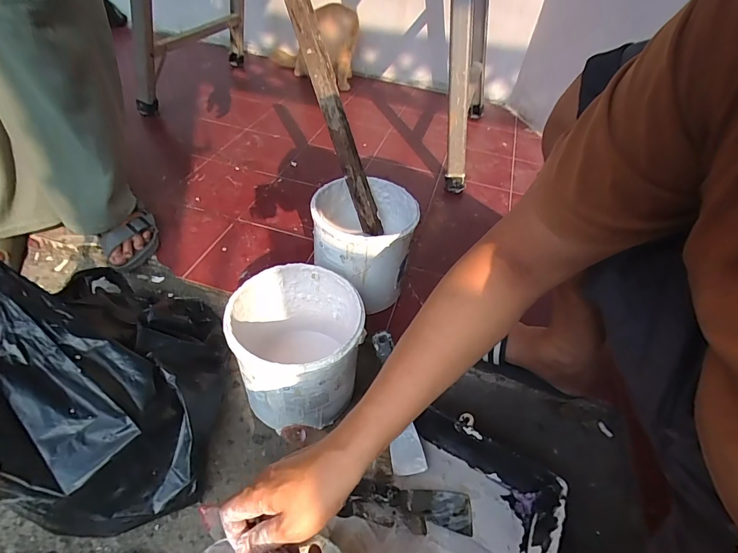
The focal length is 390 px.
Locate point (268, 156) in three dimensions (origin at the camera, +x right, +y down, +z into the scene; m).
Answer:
(-0.293, -0.350, 1.134)

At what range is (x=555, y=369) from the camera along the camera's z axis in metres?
0.587

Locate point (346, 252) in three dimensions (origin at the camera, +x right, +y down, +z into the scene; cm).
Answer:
(-3.6, -3.8, 62.1)

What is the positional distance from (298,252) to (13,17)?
54.9 centimetres

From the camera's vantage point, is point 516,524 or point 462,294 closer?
point 462,294

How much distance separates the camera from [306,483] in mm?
323

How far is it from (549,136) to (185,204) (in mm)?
817

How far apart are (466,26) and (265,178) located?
59.9cm

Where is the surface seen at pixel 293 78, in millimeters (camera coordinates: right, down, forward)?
(-315, -831, 1630)

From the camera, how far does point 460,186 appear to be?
3.449 feet

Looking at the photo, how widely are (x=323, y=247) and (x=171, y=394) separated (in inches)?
12.06

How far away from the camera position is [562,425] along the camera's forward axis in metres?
0.647

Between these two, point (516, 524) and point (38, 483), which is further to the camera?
point (516, 524)

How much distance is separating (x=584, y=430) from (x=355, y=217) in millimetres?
553

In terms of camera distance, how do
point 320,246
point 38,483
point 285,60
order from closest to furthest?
point 38,483, point 320,246, point 285,60

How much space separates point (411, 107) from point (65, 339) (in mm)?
1356

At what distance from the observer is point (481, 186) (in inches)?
43.20

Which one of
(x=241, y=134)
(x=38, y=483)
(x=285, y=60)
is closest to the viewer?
(x=38, y=483)

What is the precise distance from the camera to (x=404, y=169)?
114.2 centimetres

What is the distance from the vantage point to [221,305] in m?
0.764

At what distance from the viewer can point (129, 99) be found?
1242mm

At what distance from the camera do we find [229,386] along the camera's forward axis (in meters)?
0.637

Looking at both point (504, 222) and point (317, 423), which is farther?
point (317, 423)
